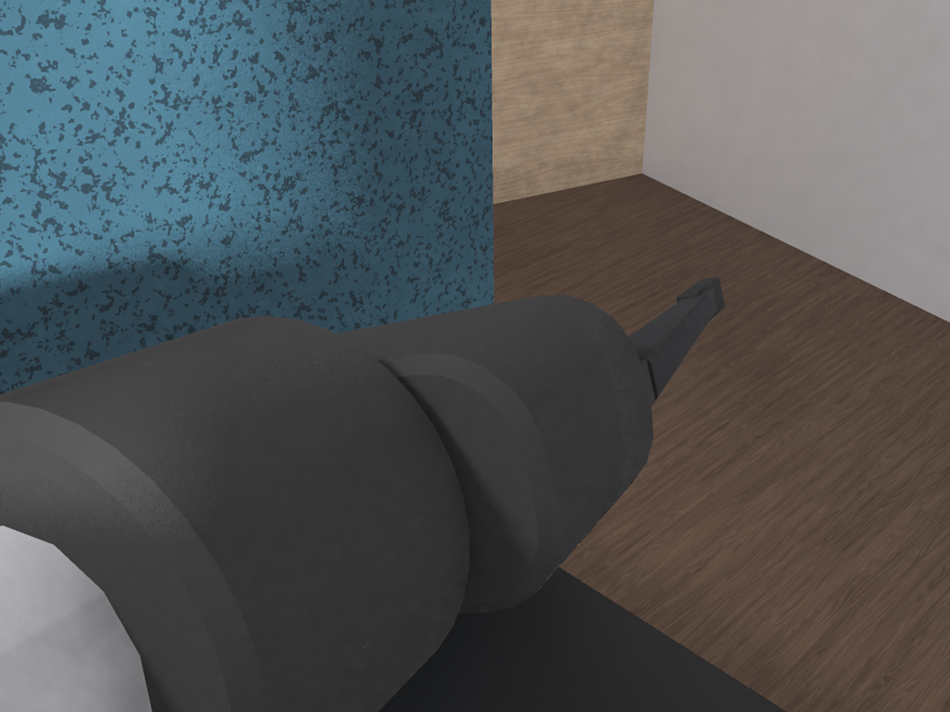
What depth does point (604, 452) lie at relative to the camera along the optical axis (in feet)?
0.594

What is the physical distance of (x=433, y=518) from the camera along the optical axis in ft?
0.503

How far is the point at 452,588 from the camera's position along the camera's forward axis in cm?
16.0

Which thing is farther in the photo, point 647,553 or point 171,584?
point 647,553

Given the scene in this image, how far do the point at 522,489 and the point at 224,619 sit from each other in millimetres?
59

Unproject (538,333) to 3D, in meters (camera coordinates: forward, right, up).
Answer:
(0.182, 0.012, 0.004)

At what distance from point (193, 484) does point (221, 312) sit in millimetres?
251

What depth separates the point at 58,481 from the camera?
120mm

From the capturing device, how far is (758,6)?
9.616ft

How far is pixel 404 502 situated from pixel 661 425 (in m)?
2.102

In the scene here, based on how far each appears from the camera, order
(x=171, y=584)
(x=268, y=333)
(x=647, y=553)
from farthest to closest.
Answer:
(x=647, y=553), (x=268, y=333), (x=171, y=584)

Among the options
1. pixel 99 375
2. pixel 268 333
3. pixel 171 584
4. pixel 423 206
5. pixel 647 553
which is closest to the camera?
pixel 171 584

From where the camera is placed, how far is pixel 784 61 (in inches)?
113.91

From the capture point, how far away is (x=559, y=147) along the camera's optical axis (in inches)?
135.03

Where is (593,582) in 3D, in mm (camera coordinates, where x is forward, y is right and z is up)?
(1771, 211, -404)

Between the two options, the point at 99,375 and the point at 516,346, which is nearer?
the point at 99,375

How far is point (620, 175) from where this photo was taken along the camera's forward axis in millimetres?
3605

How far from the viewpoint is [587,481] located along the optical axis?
17.3 centimetres

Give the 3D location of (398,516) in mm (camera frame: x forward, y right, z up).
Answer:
(146, -11, -24)

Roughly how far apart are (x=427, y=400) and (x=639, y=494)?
73.83 inches

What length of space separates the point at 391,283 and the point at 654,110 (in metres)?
3.255

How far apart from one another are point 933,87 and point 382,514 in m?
2.689
